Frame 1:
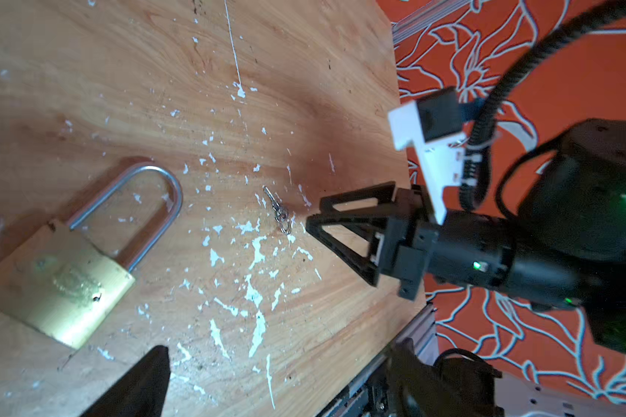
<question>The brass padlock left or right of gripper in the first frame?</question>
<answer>left</answer>
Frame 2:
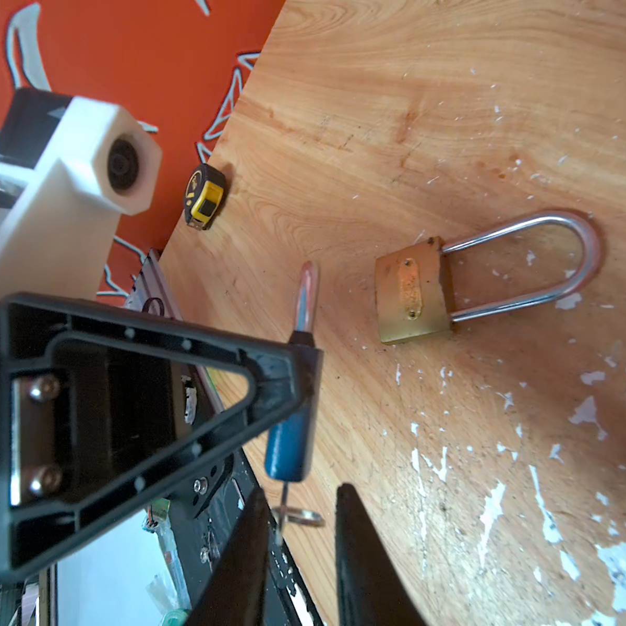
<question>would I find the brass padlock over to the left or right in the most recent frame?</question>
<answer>right</answer>
